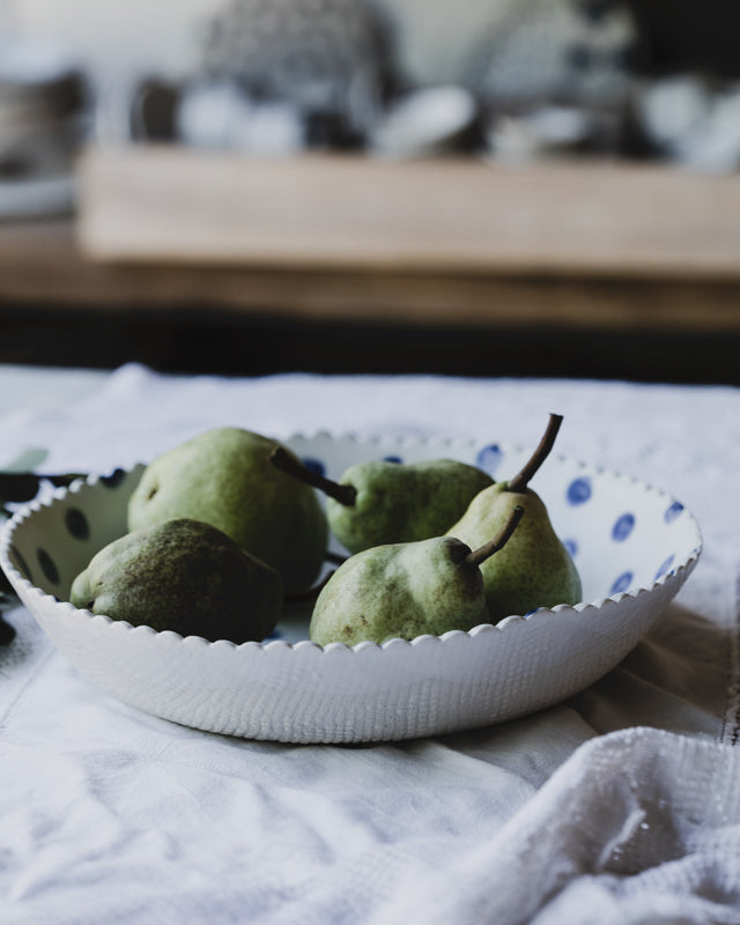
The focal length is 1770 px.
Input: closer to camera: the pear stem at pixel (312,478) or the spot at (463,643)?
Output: spot at (463,643)
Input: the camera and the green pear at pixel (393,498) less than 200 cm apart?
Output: Yes
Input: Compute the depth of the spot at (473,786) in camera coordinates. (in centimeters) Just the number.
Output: 65.4
